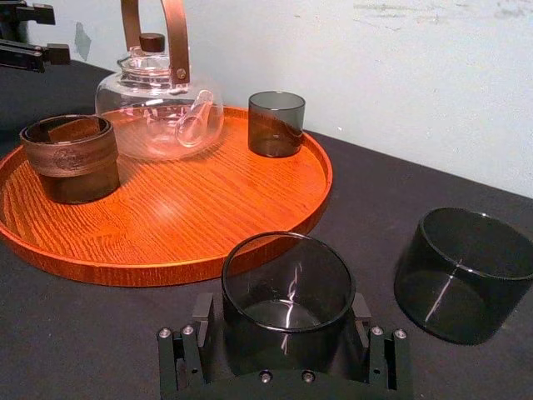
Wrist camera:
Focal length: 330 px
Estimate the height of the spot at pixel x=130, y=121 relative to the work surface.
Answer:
Its height is 5.1 cm.
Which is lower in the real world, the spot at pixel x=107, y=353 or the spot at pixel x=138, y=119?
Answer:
The spot at pixel x=107, y=353 is lower.
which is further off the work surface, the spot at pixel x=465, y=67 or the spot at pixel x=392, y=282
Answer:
It's the spot at pixel x=465, y=67.
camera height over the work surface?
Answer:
The camera is at 17.7 cm.
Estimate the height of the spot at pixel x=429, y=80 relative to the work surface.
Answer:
Its height is 9.4 cm.
